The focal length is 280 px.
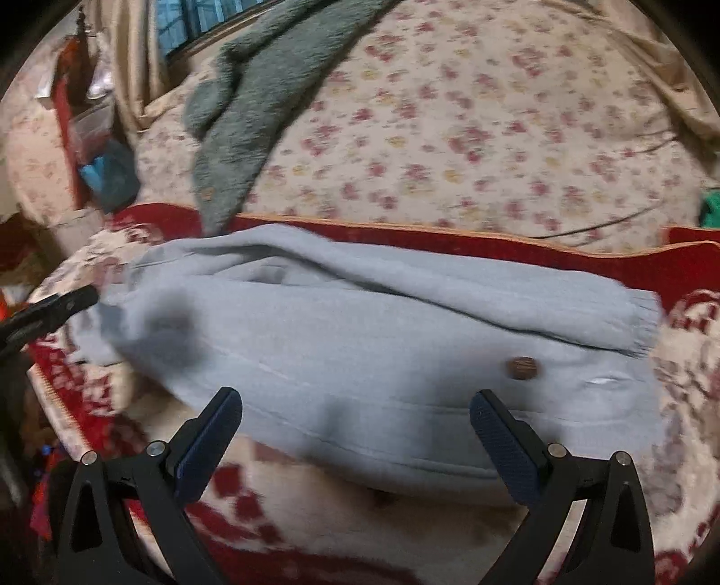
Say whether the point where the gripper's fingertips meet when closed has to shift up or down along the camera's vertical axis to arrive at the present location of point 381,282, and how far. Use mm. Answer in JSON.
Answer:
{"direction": "up", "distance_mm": 59}

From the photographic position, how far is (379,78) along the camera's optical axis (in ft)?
1.119

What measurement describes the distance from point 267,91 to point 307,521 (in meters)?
0.591

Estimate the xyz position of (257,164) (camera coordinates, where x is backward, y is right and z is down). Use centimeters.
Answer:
(-44.5, -18.5, -27.4)

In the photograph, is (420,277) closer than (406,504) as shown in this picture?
No

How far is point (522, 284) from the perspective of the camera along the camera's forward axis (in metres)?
0.184

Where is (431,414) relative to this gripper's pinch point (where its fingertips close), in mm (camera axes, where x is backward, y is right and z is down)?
(-38, 49, 32)

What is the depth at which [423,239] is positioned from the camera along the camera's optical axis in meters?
0.389

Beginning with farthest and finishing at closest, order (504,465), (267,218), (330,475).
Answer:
(267,218) > (330,475) > (504,465)

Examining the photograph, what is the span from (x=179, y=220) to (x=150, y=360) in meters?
0.416

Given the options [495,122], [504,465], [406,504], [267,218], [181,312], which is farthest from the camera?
[267,218]

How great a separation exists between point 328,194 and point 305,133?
0.461 ft

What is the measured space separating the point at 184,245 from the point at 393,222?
1.162 feet

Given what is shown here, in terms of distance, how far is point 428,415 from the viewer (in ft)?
0.548

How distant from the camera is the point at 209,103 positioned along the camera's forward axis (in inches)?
14.56

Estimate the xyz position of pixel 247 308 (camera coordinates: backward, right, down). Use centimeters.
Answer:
(-24.7, -10.1, -0.1)

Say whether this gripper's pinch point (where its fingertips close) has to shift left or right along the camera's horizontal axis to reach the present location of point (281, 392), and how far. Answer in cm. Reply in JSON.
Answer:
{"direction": "left", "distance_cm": 6.0}

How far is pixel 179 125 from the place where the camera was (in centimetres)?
50.3

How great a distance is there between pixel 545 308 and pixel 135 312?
440 millimetres

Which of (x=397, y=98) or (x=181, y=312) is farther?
(x=397, y=98)

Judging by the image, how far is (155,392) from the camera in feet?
0.772

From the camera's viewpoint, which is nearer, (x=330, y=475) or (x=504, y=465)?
(x=504, y=465)

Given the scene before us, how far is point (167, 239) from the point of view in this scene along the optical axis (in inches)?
19.20

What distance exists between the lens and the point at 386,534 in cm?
13.5

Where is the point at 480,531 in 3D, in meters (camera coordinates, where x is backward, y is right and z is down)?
(-0.122, 0.081, 0.144)

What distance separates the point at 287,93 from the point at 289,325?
1.378ft

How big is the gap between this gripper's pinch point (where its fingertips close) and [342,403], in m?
0.071
